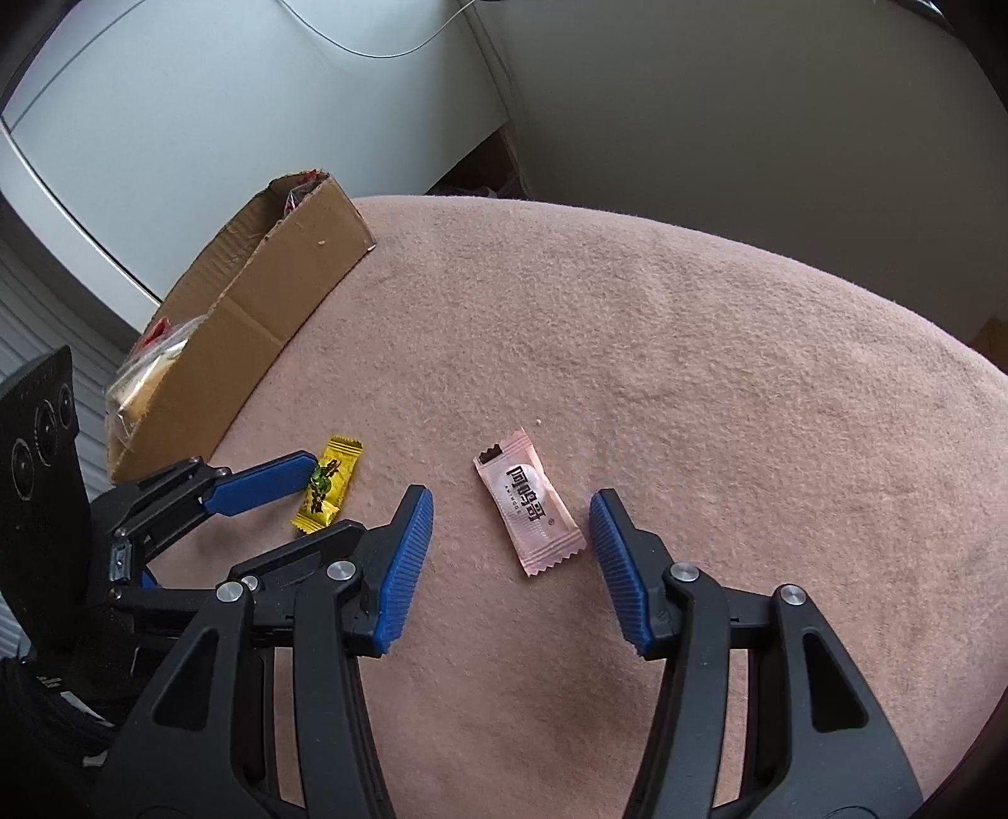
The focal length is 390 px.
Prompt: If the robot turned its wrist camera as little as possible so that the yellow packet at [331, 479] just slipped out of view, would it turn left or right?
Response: Right.

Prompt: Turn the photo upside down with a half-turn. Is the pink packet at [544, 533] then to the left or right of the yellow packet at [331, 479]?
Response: Left.

